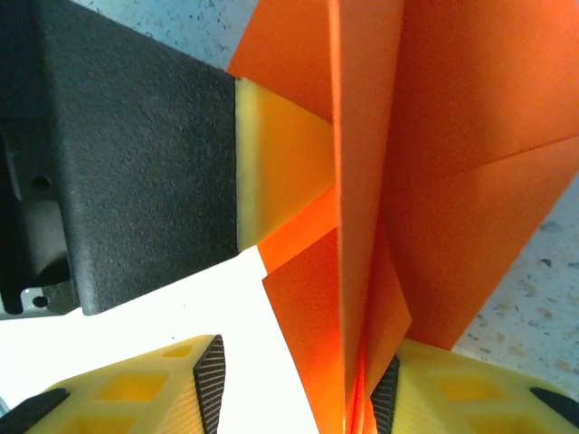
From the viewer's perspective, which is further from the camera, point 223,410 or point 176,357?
point 223,410

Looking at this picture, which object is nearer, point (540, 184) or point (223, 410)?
point (540, 184)

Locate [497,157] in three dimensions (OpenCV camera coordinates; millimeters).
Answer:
(48, -15, 81)

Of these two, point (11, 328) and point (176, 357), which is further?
point (11, 328)

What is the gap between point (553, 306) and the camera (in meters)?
0.081

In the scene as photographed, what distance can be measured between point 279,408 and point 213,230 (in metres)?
0.090

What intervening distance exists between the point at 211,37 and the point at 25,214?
3.25 inches

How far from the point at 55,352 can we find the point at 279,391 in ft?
0.573

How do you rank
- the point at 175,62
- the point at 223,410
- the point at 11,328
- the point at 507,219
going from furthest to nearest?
1. the point at 11,328
2. the point at 223,410
3. the point at 507,219
4. the point at 175,62

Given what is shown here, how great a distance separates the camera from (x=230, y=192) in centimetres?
7.1

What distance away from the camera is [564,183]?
2.98 inches

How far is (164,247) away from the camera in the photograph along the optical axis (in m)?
0.071

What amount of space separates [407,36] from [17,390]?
1.144 ft

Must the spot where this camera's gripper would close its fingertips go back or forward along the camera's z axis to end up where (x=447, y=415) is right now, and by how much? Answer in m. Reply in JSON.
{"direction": "back", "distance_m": 0.039}

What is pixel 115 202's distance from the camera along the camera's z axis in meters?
0.066

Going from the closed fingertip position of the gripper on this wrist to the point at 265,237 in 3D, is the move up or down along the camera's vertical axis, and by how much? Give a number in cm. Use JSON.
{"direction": "up", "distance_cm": 3.1}

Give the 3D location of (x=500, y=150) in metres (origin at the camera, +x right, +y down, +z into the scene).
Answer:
(0.048, -0.016, 0.081)

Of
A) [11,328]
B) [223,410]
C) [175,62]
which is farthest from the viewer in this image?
[11,328]

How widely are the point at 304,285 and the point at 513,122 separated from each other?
0.062 meters

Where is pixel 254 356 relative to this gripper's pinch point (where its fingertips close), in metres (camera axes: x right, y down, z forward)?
(-0.015, 0.017, 0.040)

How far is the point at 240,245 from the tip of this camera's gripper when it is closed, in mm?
36

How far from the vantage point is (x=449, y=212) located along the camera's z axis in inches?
3.46

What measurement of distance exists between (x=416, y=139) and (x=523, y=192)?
0.027 metres

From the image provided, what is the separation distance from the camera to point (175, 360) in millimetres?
74

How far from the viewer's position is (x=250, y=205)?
0.240 feet

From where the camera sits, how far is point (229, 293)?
0.135 metres

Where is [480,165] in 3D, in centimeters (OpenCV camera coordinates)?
(4.5, -1.3, 8.3)
